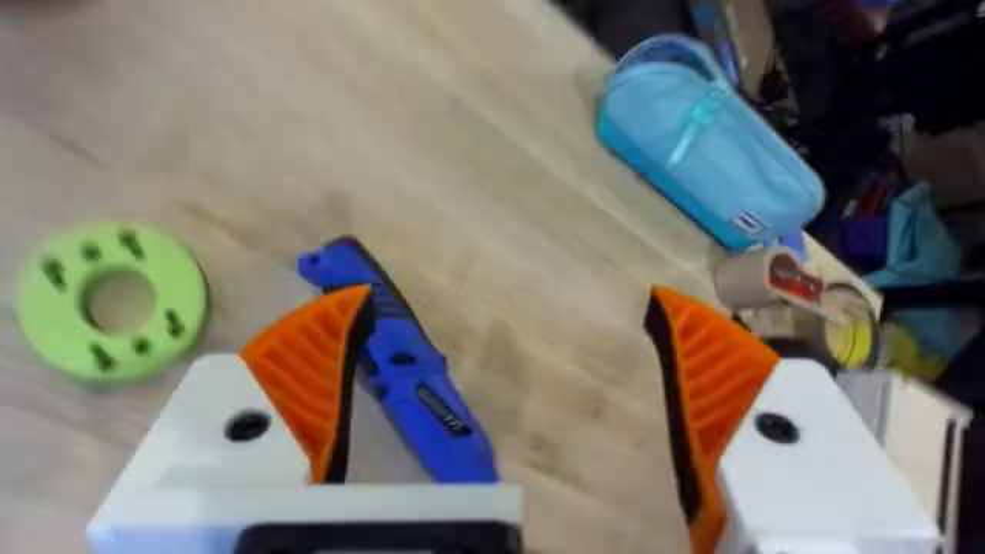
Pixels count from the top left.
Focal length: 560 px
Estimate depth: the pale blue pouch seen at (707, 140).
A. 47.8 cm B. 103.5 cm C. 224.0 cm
A
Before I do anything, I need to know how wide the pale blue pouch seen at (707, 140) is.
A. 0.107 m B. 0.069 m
A
